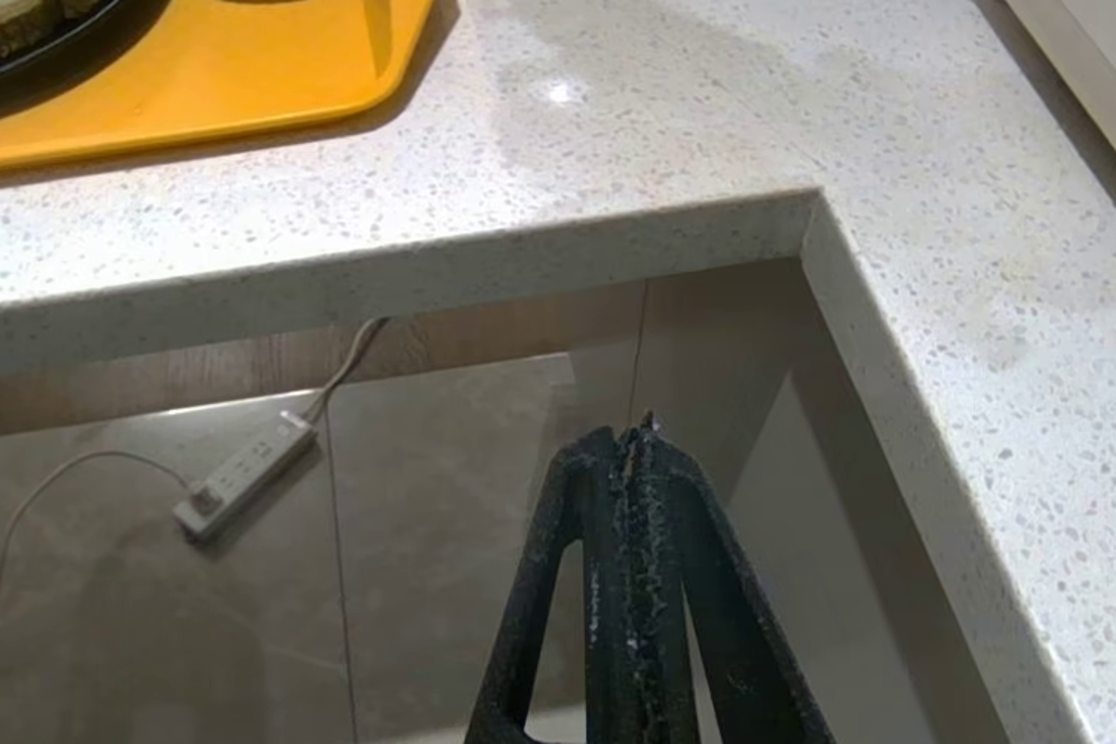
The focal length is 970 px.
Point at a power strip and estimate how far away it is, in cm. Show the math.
Position in the image: (205, 511)
Edges: (184, 528), (301, 417)
Span in pixels = √((301 − 184)² + (528 − 417)²) = 161 px
Real span ≈ 21.1 cm
Depth = focal length × real span / span in pixels = 970 × 21.1 / 161 = 127.1 cm
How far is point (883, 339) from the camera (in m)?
0.336
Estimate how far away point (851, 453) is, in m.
0.427
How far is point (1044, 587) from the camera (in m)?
0.283
